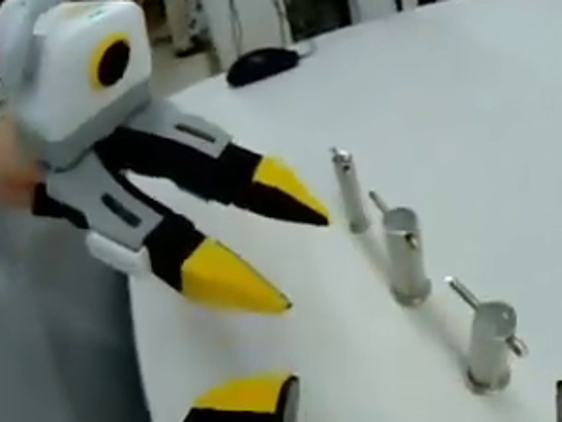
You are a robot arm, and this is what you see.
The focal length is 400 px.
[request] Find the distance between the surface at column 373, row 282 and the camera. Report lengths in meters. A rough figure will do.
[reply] Approximately 0.26 m.
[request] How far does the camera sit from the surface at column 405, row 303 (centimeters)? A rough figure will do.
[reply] Approximately 24 cm.
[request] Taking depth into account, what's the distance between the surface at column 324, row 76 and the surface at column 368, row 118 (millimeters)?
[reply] Approximately 141 mm.
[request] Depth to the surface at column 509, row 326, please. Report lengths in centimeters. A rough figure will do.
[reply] Approximately 14 cm.
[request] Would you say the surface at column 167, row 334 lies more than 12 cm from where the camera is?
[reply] Yes.
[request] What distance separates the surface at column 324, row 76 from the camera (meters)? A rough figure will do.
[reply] Approximately 0.51 m.
